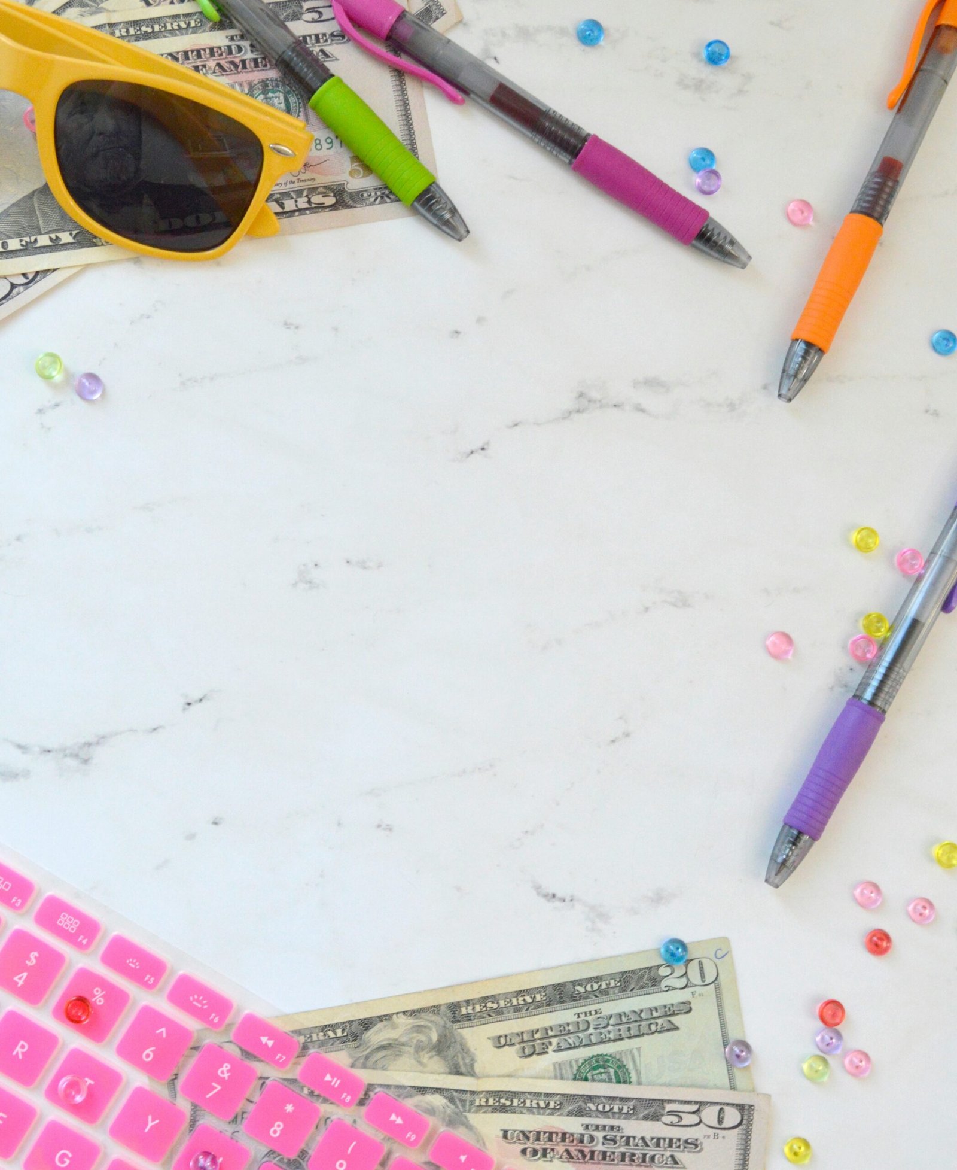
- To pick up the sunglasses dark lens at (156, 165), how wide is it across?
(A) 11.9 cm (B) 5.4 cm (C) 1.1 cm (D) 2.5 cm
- B
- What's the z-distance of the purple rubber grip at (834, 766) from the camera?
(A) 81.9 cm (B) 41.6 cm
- B
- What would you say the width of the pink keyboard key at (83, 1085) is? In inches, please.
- 0.6 in
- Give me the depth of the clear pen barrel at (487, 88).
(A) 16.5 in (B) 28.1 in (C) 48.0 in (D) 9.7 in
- A
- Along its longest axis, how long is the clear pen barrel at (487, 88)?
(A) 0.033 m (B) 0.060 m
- B
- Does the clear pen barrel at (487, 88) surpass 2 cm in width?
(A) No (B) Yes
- A
